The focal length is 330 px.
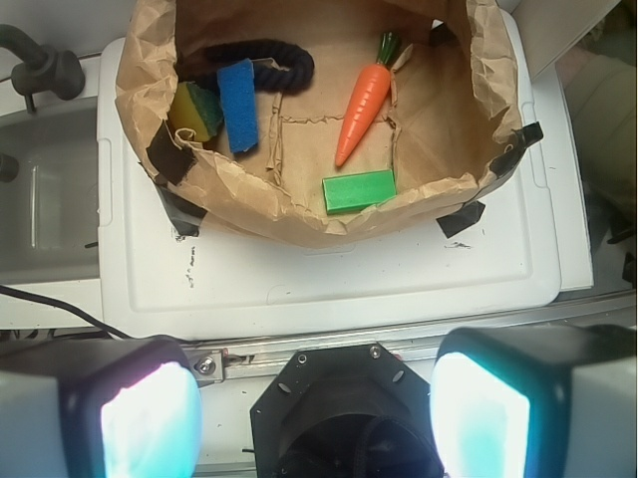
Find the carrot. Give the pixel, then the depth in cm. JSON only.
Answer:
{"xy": [364, 102], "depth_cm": 28.3}

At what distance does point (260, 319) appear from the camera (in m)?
0.29

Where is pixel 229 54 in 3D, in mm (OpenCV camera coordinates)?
(-67, -173, 293)

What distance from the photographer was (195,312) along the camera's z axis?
294mm

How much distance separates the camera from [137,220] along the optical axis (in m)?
0.30

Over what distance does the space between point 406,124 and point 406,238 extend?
0.337ft

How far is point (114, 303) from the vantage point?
297 millimetres

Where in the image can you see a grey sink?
(51, 200)

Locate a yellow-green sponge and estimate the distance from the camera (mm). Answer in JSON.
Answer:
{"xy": [195, 110], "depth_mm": 249}

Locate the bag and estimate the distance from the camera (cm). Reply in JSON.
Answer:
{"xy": [249, 200], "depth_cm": 17.3}

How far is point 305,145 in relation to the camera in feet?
0.97

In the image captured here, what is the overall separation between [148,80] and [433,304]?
279 mm

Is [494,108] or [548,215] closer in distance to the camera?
[494,108]

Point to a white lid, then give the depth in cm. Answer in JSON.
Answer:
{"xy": [330, 274], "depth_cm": 29.3}

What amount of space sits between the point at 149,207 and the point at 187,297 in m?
0.09

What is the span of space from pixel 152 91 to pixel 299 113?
14.0 cm

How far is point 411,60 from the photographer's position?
0.953 feet

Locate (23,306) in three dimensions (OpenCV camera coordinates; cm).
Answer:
(-28.5, 6.4, 31.2)

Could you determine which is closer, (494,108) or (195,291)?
(494,108)

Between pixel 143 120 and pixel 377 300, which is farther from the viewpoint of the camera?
pixel 377 300

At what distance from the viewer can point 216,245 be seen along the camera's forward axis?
29.8 centimetres

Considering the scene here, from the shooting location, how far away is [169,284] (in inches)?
11.70
